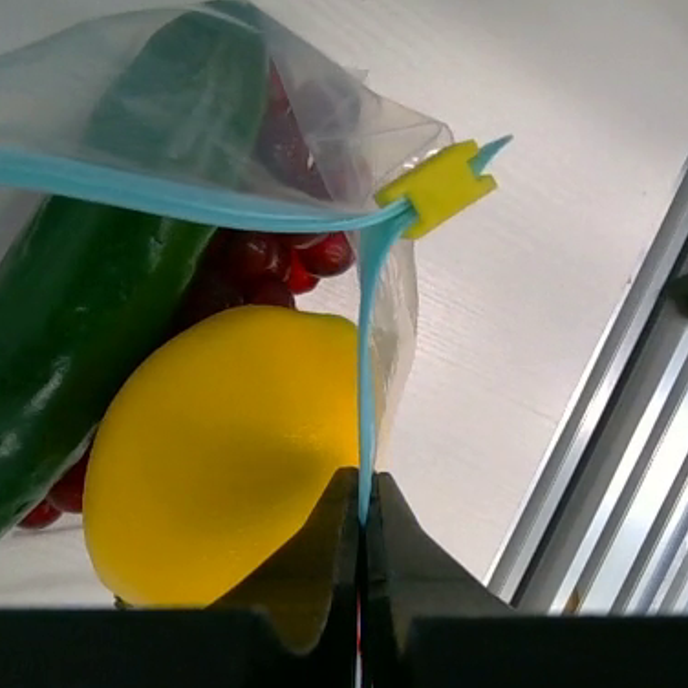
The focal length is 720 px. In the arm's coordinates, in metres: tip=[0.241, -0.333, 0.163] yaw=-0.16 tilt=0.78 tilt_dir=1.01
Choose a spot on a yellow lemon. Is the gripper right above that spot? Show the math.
Yellow lemon: pixel (222, 441)
Where the gripper would land: (238, 389)
Error right in the picture ≈ -0.027 m
Error up in the picture ≈ 0.009 m (measured parallel to the ground, though from here the point appears below the landing spot)
Picture right, in the arm's axes = (cos(yaw), sin(yaw)) = (cos(-0.16), sin(-0.16)) = (0.987, -0.159)
Picture up, in the arm's axes = (-sin(yaw), cos(yaw)) = (0.159, 0.987)
Move = error right × picture right + error up × picture up = -0.027 × (0.987, -0.159) + 0.009 × (0.159, 0.987) = (-0.025, 0.013) m
Target = tip + move = (0.241, -0.333) + (-0.025, 0.013) = (0.216, -0.320) m
Distance to move = √((-0.025)² + 0.013²) = 0.028 m
Lined up (within 0.02 m)? 0.028 ≥ 0.02, so no
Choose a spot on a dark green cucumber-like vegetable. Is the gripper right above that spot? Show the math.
Dark green cucumber-like vegetable: pixel (79, 299)
Where the gripper would land: (238, 389)
Error right in the picture ≈ -0.055 m
Error up in the picture ≈ 0.039 m
Picture right, in the arm's axes = (cos(yaw), sin(yaw)) = (cos(-0.16), sin(-0.16)) = (0.987, -0.159)
Picture up, in the arm's axes = (-sin(yaw), cos(yaw)) = (0.159, 0.987)
Move = error right × picture right + error up × picture up = -0.055 × (0.987, -0.159) + 0.039 × (0.159, 0.987) = (-0.048, 0.047) m
Target = tip + move = (0.241, -0.333) + (-0.048, 0.047) = (0.193, -0.286) m
Distance to move = √((-0.048)² + 0.047²) = 0.067 m
Lined up (within 0.02 m)? 0.067 ≥ 0.02, so no
